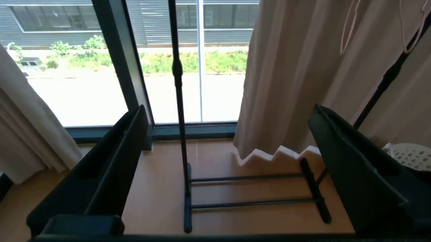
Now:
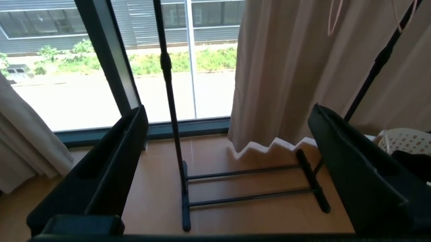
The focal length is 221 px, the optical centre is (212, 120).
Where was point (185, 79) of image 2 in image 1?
[193, 80]
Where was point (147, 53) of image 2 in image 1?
[156, 52]
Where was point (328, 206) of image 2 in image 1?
[330, 216]
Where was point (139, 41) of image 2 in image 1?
[150, 40]
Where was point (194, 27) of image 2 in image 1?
[204, 29]
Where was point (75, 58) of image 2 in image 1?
[86, 53]
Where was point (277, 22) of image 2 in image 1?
[290, 30]
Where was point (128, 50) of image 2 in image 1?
[138, 48]
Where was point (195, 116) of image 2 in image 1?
[201, 119]
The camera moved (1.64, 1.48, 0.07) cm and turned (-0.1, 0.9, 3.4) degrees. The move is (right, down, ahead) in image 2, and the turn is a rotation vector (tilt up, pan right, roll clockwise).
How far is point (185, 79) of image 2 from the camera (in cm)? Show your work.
Match in image 1: (193, 80)
Lens distortion: small
With the camera's turn undone = (193, 80) rotated by (0.1, -0.9, -3.4) degrees = (187, 81)
Parallax in x = 187 - 185 = 2 px, too small to triangulate
Depth ~ 128.1 cm
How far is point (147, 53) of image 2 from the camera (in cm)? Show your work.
Match in image 1: (156, 52)
Lens distortion: small
With the camera's turn undone = (156, 52) rotated by (0.1, -0.9, -3.4) degrees = (148, 55)
Parallax in y = 55 - 53 = 2 px, too small to triangulate
Depth ~ 112.8 cm
